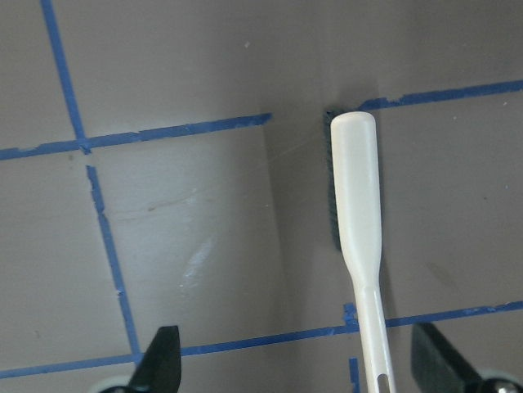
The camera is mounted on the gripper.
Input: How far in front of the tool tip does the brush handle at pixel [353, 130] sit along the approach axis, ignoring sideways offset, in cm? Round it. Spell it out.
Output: Twenty centimetres.
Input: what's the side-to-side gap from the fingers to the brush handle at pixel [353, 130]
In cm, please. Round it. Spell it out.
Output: Right seven centimetres.
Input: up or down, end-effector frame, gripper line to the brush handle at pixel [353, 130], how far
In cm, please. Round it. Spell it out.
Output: Up ten centimetres.
